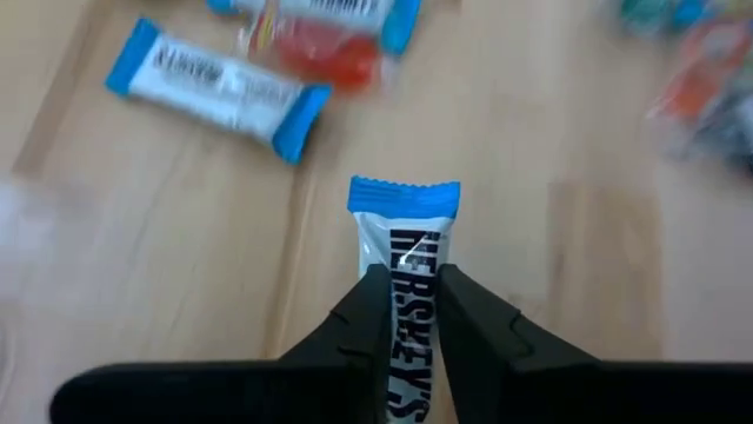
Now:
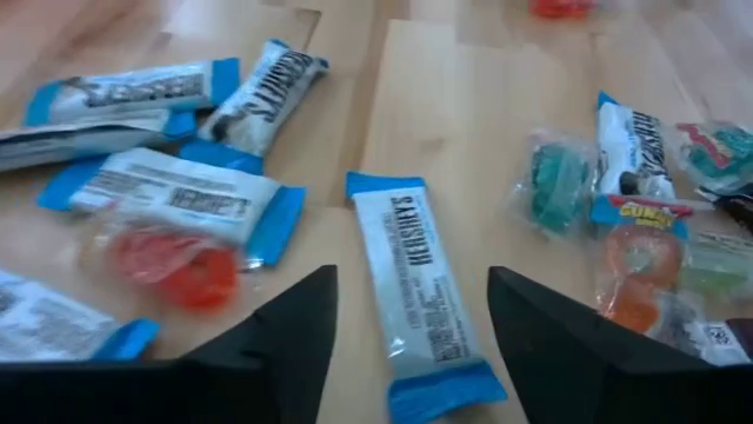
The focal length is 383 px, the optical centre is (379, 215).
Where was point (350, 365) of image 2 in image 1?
[468, 124]
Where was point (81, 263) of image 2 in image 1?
[251, 50]
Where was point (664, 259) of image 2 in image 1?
[740, 43]
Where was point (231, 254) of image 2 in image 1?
[370, 41]
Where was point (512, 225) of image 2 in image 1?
[600, 24]
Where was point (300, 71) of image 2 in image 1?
out of view
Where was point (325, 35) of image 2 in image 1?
out of view
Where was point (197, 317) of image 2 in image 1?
[349, 89]
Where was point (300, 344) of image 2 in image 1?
on the gripper
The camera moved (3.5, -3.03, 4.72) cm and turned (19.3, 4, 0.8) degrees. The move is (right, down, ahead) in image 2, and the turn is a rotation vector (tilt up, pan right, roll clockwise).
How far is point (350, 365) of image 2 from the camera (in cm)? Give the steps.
Match in image 1: (468, 124)
Lens distortion: small
With the camera's turn undone = (468, 124) rotated by (-19.3, -4, -0.8) degrees = (438, 254)
Shift in y = 254 - 365 = -111 px
Pixels from centre = 254 - 215 = 39 px
Depth = (focal length * move down - pixels from centre * move ahead) / shift = (383 * (-3.03) - 39 * 4.72) / (-111) = (-1160.49 - 184.08) / (-111) = -1344.57 / (-111) = 12.1 cm
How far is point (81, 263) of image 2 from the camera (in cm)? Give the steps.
Match in image 1: (251, 50)
Lens distortion: small
With the camera's turn undone = (251, 50) rotated by (-19.3, -4, -0.8) degrees = (231, 188)
Shift in x = 231 - 81 = 150 px
Pixels from centre = 231 - 379 = -148 px
Depth = (focal length * move right - pixels from centre * move ahead) / shift = (383 * 3.5 - (-148) * 4.72) / 150 = (1340.5 - (-698.56)) / 150 = 2039.06 / 150 = 13.6 cm
